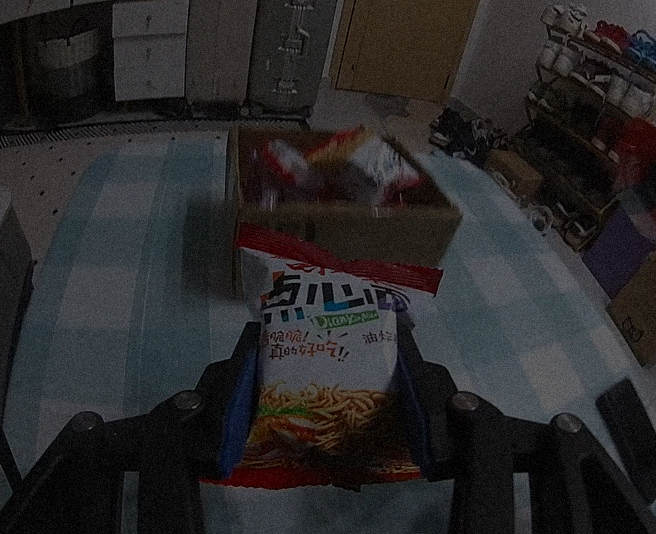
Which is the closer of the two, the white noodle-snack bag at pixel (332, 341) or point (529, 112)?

white noodle-snack bag at pixel (332, 341)

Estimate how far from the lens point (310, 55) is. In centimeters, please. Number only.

140.2

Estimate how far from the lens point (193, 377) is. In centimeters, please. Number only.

24.6

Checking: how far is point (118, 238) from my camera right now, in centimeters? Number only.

32.0

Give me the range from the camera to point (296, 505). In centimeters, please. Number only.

19.7

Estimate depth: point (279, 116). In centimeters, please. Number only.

158.8

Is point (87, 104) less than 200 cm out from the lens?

Yes

